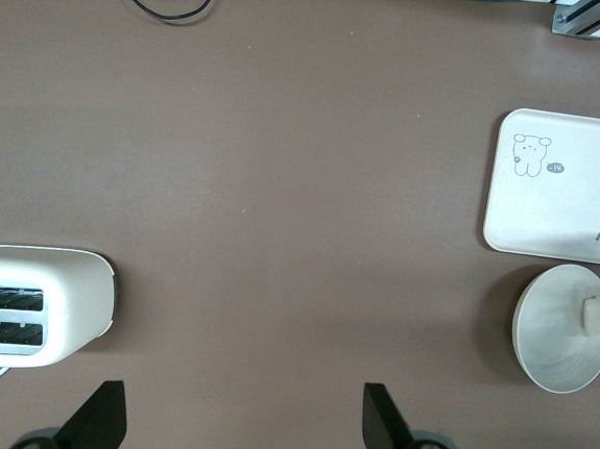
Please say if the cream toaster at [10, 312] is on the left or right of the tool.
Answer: left
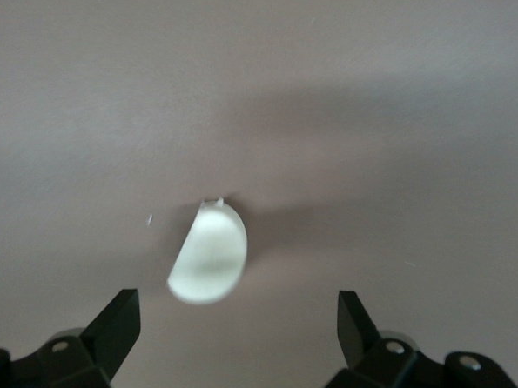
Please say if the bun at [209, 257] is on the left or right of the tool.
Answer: left
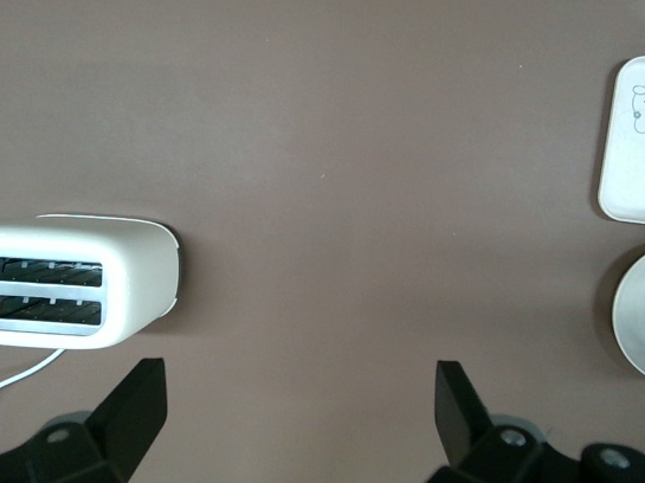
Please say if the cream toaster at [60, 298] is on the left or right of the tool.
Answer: left
